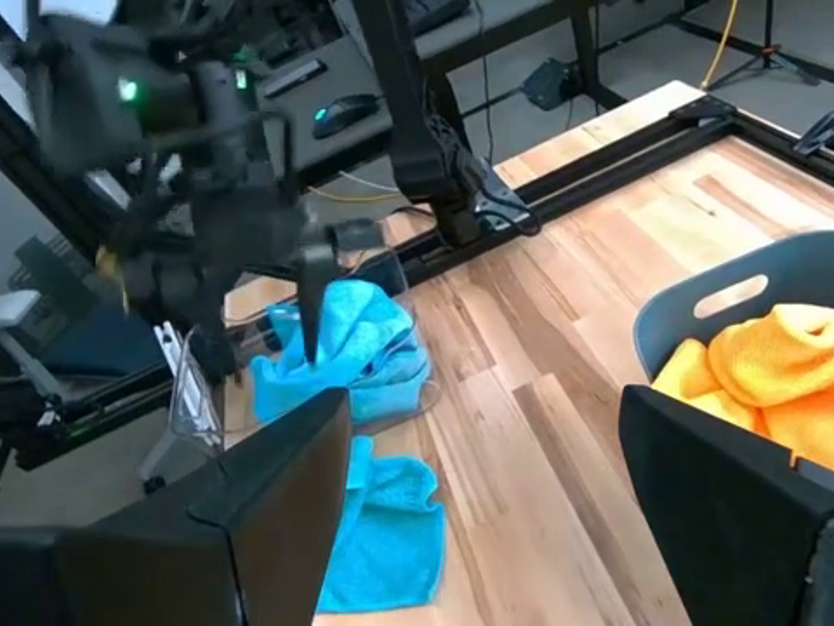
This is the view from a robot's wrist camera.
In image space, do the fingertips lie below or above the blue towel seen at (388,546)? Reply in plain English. The fingertips appear above the blue towel seen at (388,546) in the photo.
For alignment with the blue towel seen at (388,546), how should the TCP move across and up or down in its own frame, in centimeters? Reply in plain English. The sideways and vertical offset from the gripper's axis to the blue towel seen at (388,546) is 5.5 centimeters to the left and 29.7 centimeters down.
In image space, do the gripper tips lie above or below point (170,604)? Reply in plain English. In the camera image, the gripper tips are above point (170,604).
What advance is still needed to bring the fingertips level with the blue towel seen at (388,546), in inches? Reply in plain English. To be level with the blue towel seen at (388,546), the gripper must still advance 11.1 inches.
